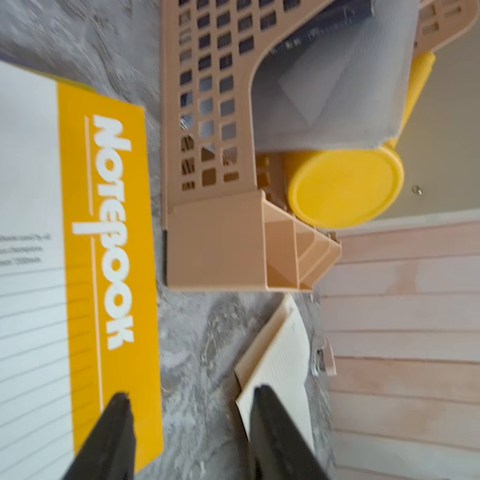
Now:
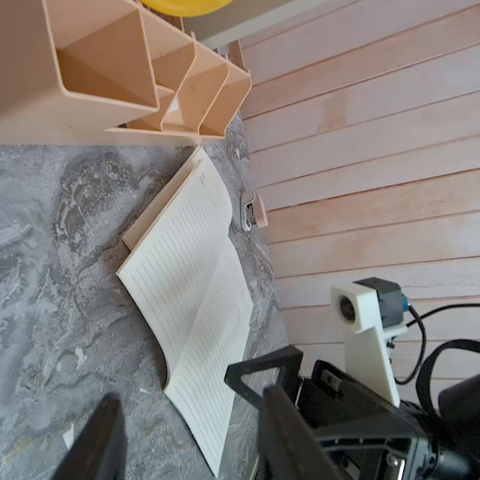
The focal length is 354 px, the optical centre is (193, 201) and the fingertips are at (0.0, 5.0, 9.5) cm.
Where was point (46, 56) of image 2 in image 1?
[259, 267]
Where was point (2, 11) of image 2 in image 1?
[231, 230]
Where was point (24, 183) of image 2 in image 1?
[191, 319]
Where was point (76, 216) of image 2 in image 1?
[212, 347]
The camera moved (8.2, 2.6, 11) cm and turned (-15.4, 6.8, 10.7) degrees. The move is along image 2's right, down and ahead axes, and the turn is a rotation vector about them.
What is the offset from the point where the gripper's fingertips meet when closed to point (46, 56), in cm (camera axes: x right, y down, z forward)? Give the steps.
In image 1: (259, 267)
Lens distortion: small
Corrected for the turn = (259, 267) rotated by (15.4, -6.8, -10.7) degrees = (218, 162)
Shift in x = 218 − 46 = 172 px
Pixels from centre = 218 − 193 = 25 px
Depth = (focal length × move right − pixels from centre × move ahead) / shift = (354 × 8.2 − 25 × 11) / 172 = (2902.8 − 275) / 172 = 2627.8 / 172 = 15.3 cm
Right of the camera ≈ -6.3 cm
Down from the camera ≈ -5.9 cm
Offset = (right, down, depth) − fingertips = (-6.3, -5.9, 15.3) − (0.0, 5.0, 9.5) = (-6.3, -10.9, 5.8) cm
Would the fingertips close on that exact spot? no
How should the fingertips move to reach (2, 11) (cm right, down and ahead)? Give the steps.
In image 1: (231, 230)
Lens distortion: small
Corrected for the turn = (231, 230) rotated by (15.4, -6.8, -10.7) degrees = (185, 131)
Shift in x = 185 − 2 = 183 px
Pixels from centre = 185 − 193 = -8 px
Depth = (focal length × move right − pixels from centre × move ahead) / shift = (354 × 8.2 − (-8) × 11) / 183 = (2902.8 − (-88)) / 183 = 2990.8 / 183 = 16.3 cm
Right of the camera ≈ -8.8 cm
Down from the camera ≈ -8.2 cm
Offset = (right, down, depth) − fingertips = (-8.8, -8.2, 16.3) − (0.0, 5.0, 9.5) = (-8.8, -13.2, 6.8) cm
Would the fingertips close on that exact spot? no
